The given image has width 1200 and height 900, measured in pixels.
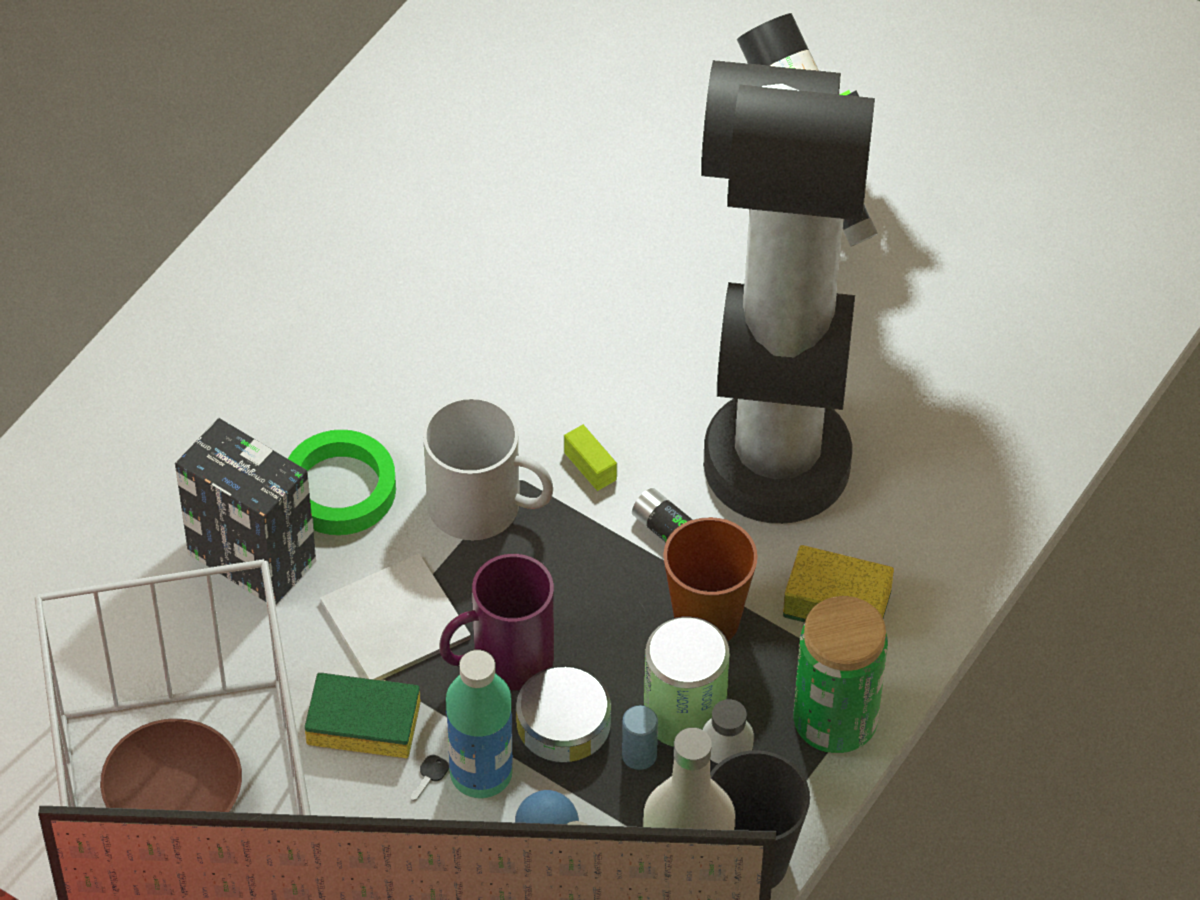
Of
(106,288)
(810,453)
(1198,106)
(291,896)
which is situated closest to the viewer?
(291,896)

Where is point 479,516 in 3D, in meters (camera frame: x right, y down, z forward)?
(-0.112, 0.062, 3.463)

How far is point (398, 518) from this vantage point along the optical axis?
3508 millimetres

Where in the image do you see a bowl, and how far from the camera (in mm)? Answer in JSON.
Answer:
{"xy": [172, 768], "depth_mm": 3342}

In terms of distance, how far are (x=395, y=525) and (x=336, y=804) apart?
306mm

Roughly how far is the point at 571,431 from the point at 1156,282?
24.14 inches

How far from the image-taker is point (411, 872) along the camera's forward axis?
9.237 ft

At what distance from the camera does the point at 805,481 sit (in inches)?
137.54

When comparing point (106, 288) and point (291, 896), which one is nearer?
point (291, 896)

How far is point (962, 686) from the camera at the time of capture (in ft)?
14.00

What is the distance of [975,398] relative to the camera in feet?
11.80

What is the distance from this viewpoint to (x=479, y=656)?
3.21 m

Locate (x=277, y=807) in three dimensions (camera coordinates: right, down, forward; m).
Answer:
(-0.287, 0.319, 3.323)

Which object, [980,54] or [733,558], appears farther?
[980,54]

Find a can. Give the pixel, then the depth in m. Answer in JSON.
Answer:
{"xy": [685, 675], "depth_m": 3.277}

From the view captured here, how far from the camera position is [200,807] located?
331.8 cm

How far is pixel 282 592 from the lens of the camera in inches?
135.70

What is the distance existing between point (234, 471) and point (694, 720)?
0.47 meters

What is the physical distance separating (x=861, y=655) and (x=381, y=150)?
847 millimetres
